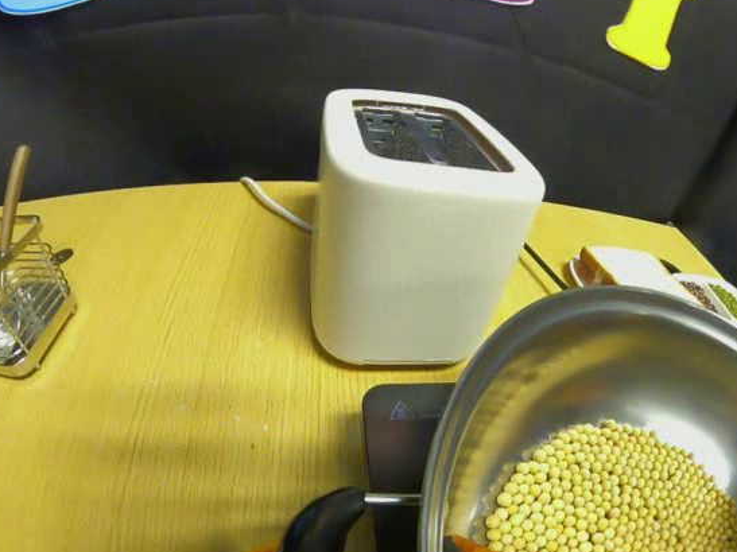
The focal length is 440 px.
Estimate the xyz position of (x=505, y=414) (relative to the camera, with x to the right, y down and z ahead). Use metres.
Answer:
(0.064, 0.070, 0.181)

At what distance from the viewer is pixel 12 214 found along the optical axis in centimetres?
26.2

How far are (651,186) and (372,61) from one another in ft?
1.94

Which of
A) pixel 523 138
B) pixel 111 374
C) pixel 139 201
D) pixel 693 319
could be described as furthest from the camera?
pixel 523 138

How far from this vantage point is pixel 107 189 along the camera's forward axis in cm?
58.6

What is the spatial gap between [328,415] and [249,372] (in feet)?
0.23

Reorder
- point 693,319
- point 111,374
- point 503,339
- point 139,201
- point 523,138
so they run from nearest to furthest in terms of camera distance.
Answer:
point 503,339
point 693,319
point 111,374
point 139,201
point 523,138

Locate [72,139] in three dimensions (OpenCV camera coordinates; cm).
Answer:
(-43.5, -26.0, 50.9)

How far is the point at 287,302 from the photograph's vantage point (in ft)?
1.17

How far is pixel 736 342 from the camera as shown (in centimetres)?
19.3

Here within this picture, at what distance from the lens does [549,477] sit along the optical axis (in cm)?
17.8

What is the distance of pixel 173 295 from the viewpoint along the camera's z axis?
35.1cm

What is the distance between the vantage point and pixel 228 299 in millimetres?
353

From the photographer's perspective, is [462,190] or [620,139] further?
[620,139]

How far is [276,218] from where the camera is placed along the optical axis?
469 millimetres

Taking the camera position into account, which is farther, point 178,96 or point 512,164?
point 178,96

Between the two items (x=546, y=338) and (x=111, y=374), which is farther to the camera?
(x=111, y=374)

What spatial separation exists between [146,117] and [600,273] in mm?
616

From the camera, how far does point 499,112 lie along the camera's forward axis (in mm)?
603

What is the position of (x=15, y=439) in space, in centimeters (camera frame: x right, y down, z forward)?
(-25.5, 11.6, 21.0)

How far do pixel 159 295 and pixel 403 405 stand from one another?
0.25 metres

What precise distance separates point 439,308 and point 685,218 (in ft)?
2.75

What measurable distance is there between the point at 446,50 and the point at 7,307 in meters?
0.61
